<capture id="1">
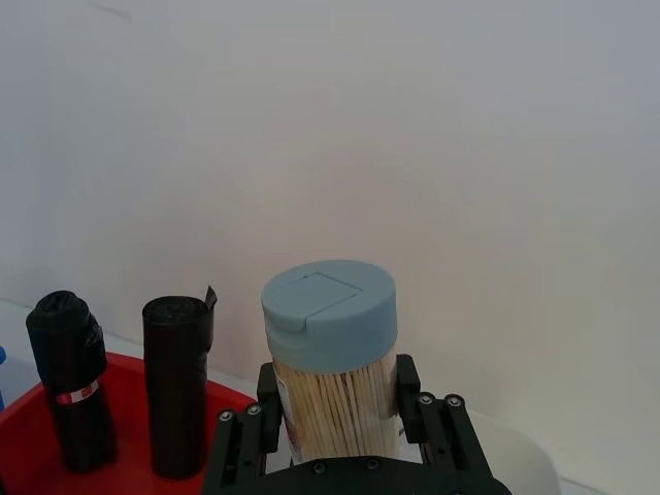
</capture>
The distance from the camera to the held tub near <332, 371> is 0.13 m.
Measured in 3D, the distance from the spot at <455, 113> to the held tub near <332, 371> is 0.23 m.
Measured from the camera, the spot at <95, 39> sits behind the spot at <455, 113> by 0.06 m.
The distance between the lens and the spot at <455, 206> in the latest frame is 0.32 m.
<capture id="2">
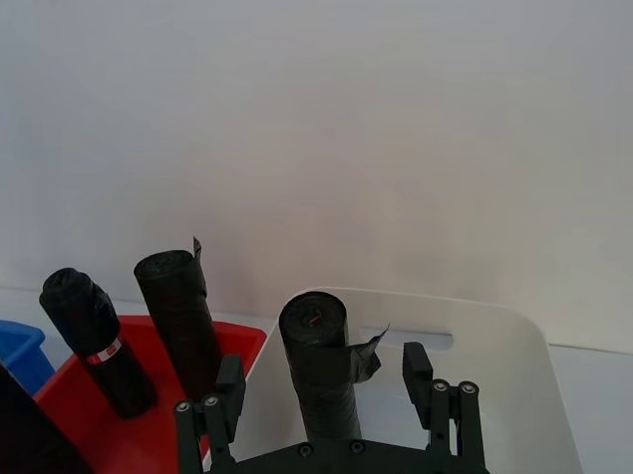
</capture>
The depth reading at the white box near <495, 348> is 0.31 m.
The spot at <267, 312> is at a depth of 0.48 m.
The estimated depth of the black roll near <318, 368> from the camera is 0.23 m.
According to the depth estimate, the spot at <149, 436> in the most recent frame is 0.36 m from the camera.
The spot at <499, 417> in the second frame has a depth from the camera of 0.33 m.
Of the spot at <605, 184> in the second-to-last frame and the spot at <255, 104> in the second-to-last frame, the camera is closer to the spot at <605, 184> in the second-to-last frame.
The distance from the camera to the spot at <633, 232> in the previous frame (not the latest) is 0.29 m.
